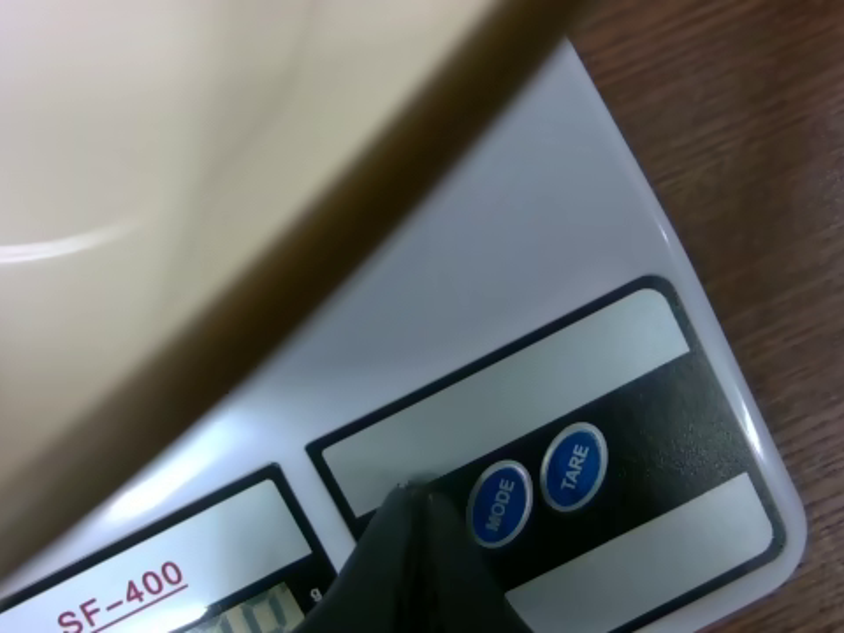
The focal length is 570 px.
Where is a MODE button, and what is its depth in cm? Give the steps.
Pixel: (498, 503)
Opposite edges: (501, 461), (501, 545)
Size in pixels = 545 − 461 = 84 px
Actual size ≈ 1.5 cm
Distance from the camera = focal length × actual size ÷ size in pixels = 570 × 1.5 ÷ 84 = 10.2 cm
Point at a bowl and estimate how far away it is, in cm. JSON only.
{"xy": [39, 159], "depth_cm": 9.4}
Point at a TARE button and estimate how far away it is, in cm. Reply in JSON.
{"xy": [574, 466], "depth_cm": 9.8}
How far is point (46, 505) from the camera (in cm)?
9.2
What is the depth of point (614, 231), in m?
0.098
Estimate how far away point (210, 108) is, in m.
0.095
